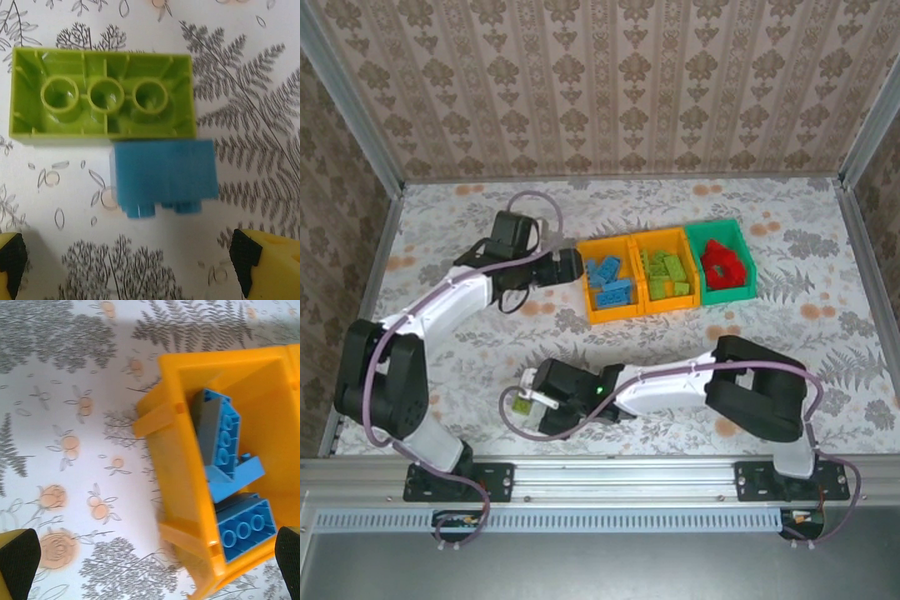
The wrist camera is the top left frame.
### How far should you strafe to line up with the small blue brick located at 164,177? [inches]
right 0.4

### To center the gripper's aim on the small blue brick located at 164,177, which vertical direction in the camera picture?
up

